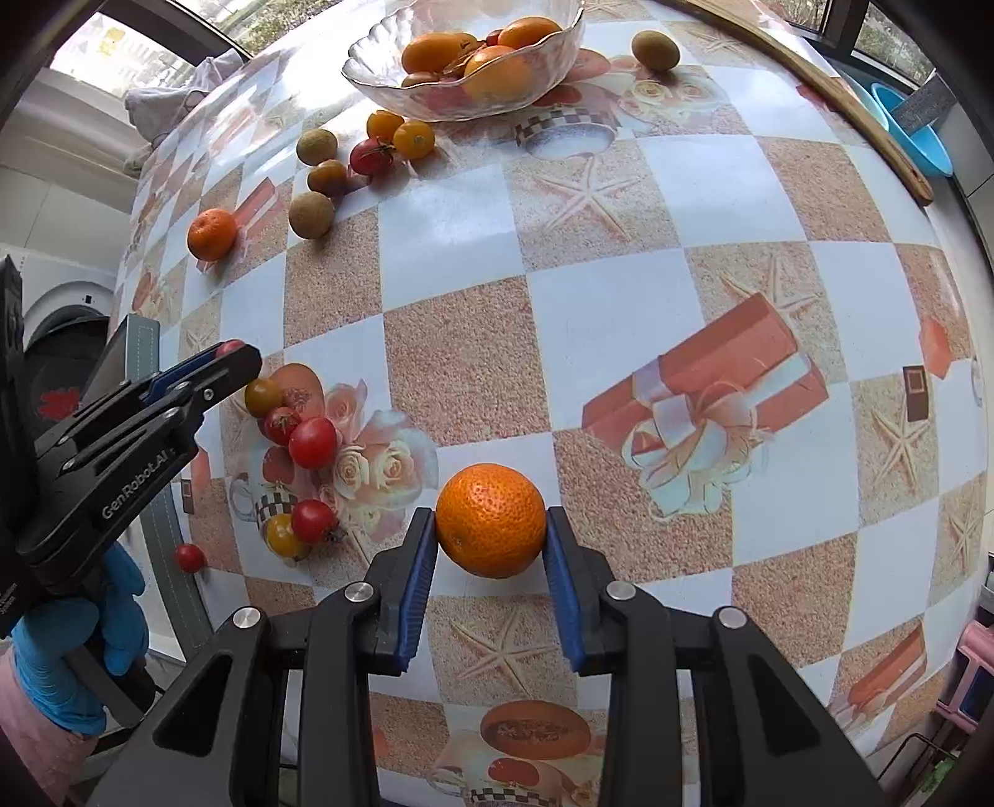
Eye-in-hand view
Is the mandarin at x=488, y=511 or the red cherry tomato at x=315, y=438 bigger in real life? Format: JSON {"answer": "mandarin"}
does moving the mandarin to the red cherry tomato at x=315, y=438 mean bringing it closer to the camera or farther from the camera? Format: JSON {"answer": "farther"}
In the wrist camera image, does the mandarin need to be moved right or left to be at the red cherry tomato at x=315, y=438? Format: JSON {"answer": "left"}
